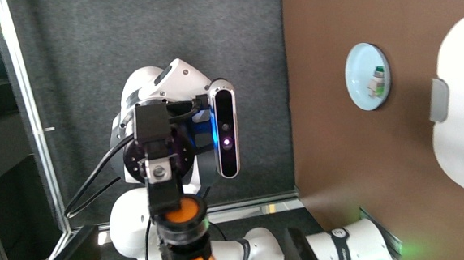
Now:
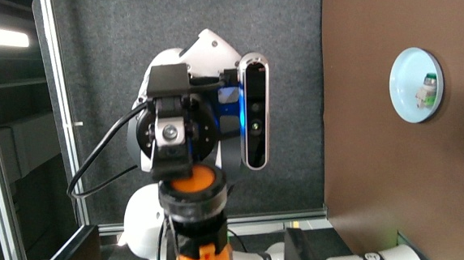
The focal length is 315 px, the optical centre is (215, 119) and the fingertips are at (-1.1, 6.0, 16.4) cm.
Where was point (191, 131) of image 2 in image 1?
[176, 166]
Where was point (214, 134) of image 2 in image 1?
[191, 152]
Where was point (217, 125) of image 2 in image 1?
[193, 143]
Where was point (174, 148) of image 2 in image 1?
[164, 184]
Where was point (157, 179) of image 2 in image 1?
[154, 213]
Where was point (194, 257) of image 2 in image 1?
out of view
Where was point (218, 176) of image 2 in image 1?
[201, 205]
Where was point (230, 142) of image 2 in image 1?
[205, 154]
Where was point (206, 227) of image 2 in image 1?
[194, 245]
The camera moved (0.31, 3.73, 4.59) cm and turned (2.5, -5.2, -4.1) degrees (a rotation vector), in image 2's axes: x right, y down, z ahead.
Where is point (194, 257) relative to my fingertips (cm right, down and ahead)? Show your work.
Same point in image 1: out of view, so can't triangulate
Estimated depth ≈ 22.7 cm
Right of the camera = (x − centre x) × depth ÷ focal length = (194 − 215) × 22.7 ÷ 315 = -1.5 cm
Down from the camera = (y − centre y) × depth ÷ focal length = (257 − 119) × 22.7 ÷ 315 = 9.9 cm
Offset = (right, down, depth) − fingertips = (-1.5, 9.9, 22.7) − (-1.1, 6.0, 16.4) = (-0.4, 3.9, 6.3) cm
Between the fingers? no
